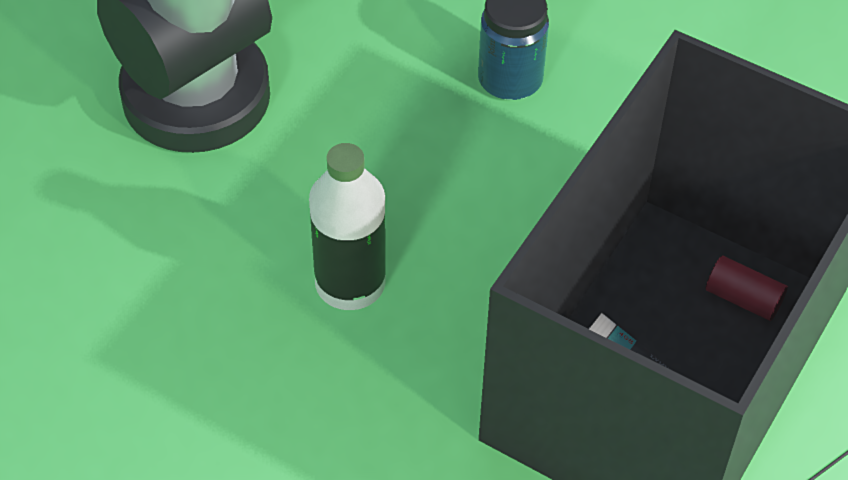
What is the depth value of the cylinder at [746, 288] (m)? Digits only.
1.45

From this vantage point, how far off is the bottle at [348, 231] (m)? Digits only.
1.38

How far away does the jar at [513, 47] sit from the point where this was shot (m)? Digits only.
1.55

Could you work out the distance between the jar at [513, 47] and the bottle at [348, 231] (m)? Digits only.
0.28

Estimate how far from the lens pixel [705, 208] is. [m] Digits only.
1.51

